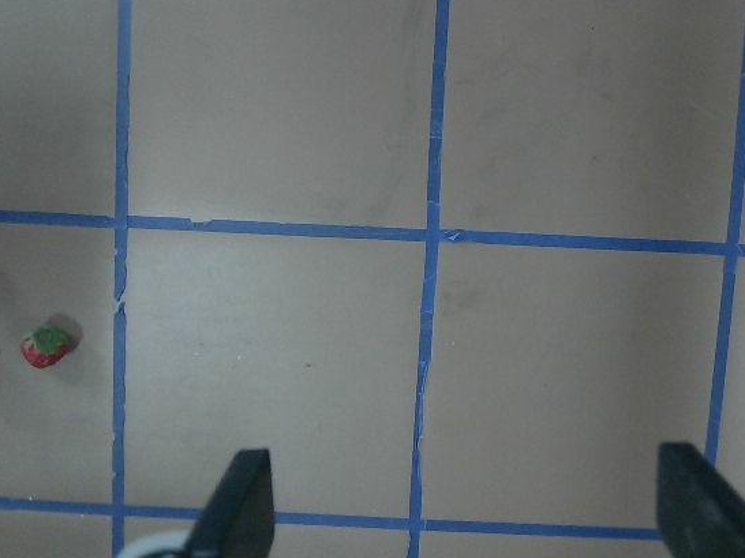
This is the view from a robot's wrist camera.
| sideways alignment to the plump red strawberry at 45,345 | Left: 29 cm. |
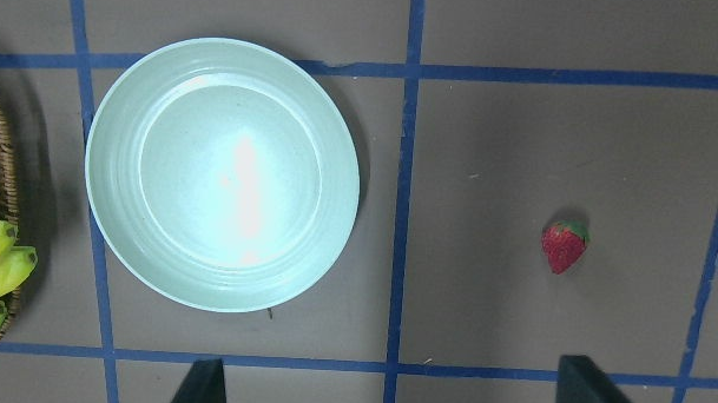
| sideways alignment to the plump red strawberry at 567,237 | Right: 14 cm. |
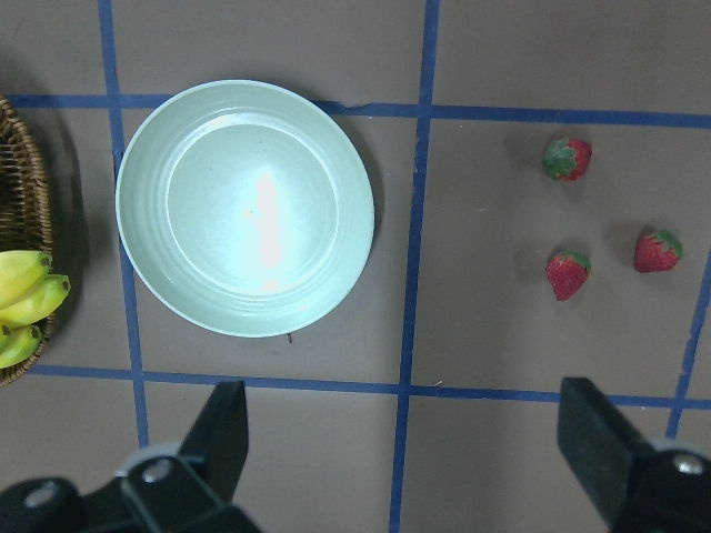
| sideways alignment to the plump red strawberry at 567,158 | Right: 13 cm. |
